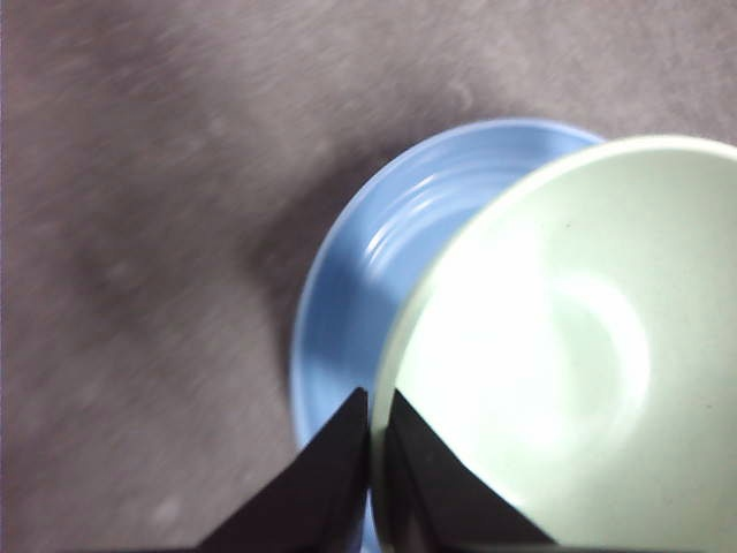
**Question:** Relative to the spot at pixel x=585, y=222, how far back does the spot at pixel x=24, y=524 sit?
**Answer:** 3.6 cm.

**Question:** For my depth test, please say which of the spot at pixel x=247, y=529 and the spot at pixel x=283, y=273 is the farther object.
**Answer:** The spot at pixel x=283, y=273.

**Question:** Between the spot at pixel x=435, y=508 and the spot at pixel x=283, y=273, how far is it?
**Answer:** 15.3 cm.

